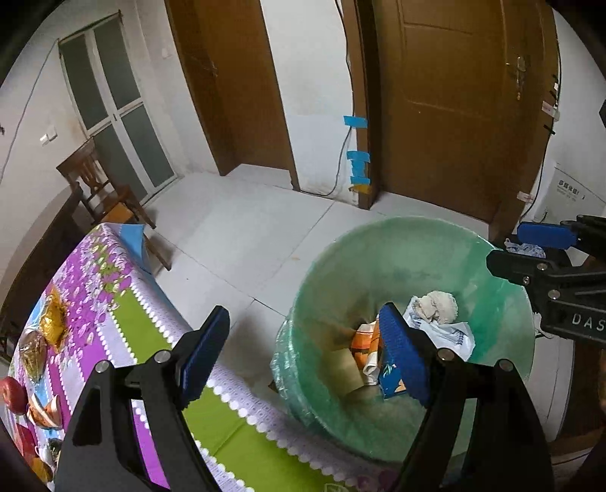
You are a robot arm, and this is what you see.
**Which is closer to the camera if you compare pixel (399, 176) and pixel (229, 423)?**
pixel (229, 423)

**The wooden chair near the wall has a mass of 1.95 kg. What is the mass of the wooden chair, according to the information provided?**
The mass of the wooden chair is 1.95 kg.

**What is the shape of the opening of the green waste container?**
Round

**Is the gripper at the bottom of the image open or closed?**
Open

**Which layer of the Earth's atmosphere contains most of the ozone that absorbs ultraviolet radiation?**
The stratosphere contains most of the ozone that absorbs ultraviolet radiation.

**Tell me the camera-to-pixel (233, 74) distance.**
52.9 inches

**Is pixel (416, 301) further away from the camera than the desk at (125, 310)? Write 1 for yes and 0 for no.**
1

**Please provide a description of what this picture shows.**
The picture shows a room with a tiled floor, brown doors and a wooden chair, where black gripper fingers with blue pads are seen near a green waste container holding rubbish and a table with a patterned cloth.

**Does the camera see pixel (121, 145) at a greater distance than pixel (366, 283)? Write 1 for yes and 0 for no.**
1

